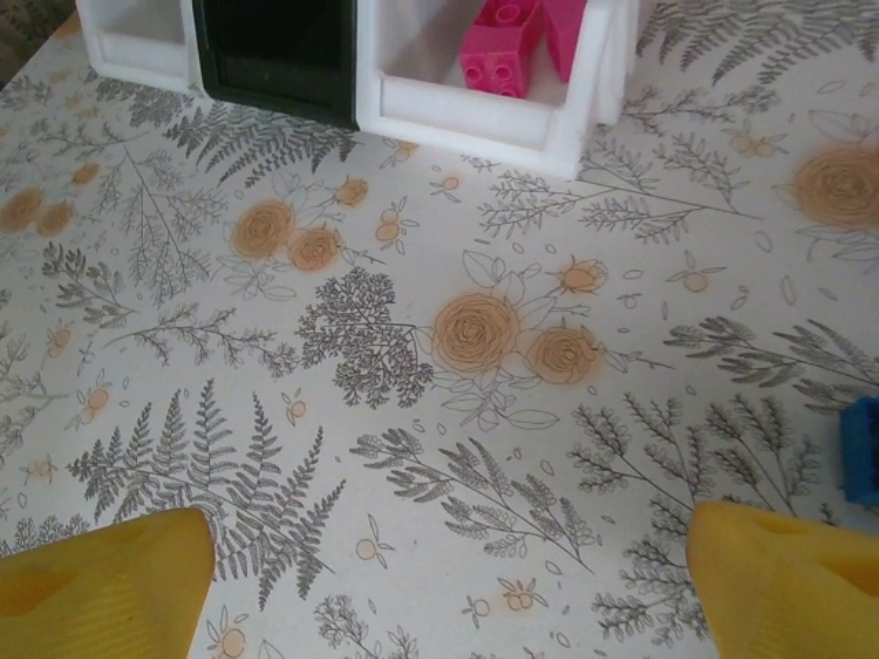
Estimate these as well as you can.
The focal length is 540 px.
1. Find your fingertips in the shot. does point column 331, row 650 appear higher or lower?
Lower.
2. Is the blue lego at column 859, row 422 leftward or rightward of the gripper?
right
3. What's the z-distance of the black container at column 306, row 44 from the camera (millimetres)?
365
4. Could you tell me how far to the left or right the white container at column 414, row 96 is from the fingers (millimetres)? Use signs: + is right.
-14
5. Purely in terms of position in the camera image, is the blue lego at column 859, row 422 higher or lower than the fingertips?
Higher.
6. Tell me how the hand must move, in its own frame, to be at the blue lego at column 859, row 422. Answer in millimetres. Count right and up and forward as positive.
[137, -30, 75]
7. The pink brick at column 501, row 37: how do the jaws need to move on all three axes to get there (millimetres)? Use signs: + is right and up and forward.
[31, 92, 240]
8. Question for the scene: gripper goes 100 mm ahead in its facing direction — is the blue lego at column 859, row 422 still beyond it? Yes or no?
No.
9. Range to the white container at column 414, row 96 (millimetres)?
261
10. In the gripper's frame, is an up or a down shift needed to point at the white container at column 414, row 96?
up
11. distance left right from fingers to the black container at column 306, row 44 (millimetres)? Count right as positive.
-92
